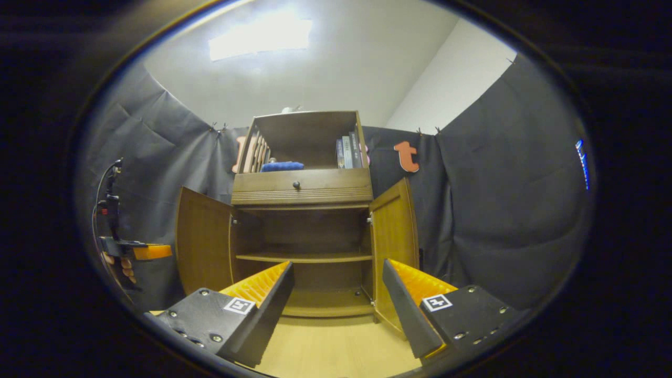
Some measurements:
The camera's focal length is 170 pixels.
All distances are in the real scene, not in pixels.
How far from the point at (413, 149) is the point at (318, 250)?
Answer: Roughly 112.4 centimetres.
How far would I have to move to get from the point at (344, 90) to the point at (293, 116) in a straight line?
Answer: Close to 181.2 centimetres.
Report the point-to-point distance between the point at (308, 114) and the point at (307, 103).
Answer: About 182.9 centimetres, straight-line.
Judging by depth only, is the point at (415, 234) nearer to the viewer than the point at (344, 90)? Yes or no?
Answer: Yes.
